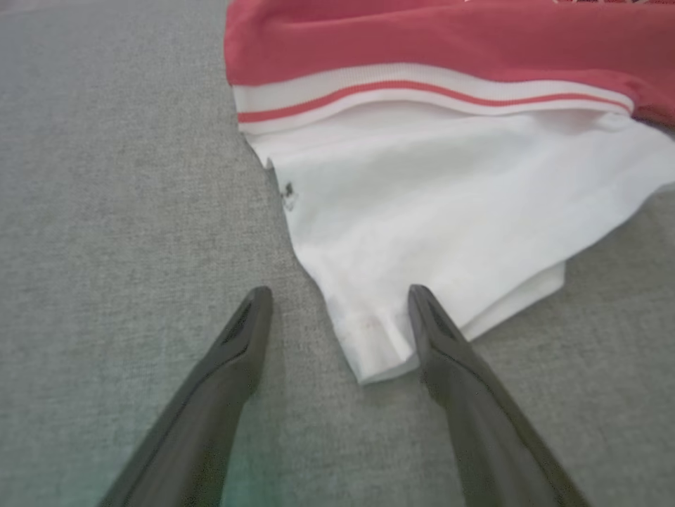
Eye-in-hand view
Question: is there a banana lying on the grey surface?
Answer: no, there's no banana in view.

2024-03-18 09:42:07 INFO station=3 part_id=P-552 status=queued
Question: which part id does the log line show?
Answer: it's P-552

Question: Let me know the depth of the spot at pixel (434, 101).
Answer: 13.4 cm.

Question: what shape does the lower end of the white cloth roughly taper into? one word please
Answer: triangle

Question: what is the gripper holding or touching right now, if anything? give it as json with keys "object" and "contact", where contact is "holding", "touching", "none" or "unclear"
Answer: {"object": "white cloth", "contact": "unclear"}

